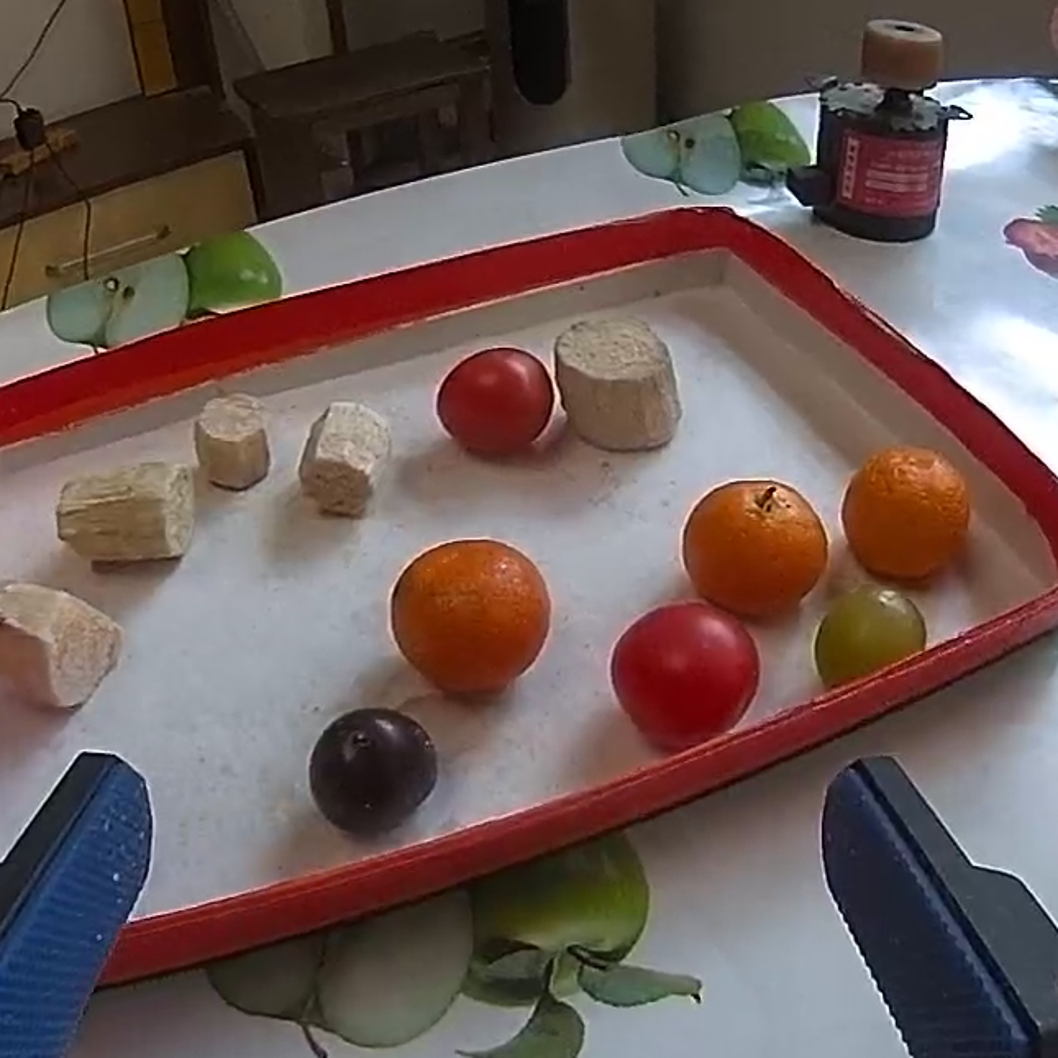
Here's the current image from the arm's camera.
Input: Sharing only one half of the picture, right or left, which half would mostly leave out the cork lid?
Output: Left.
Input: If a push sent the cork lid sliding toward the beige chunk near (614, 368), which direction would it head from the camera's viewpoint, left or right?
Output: Left.
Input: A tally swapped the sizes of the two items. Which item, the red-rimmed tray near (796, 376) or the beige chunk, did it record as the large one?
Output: The beige chunk.
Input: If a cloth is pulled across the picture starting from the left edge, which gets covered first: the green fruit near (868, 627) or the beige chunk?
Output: The beige chunk.
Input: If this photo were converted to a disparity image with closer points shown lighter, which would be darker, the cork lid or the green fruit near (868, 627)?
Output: The cork lid.
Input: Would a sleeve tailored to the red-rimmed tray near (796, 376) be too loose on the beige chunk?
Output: Yes.
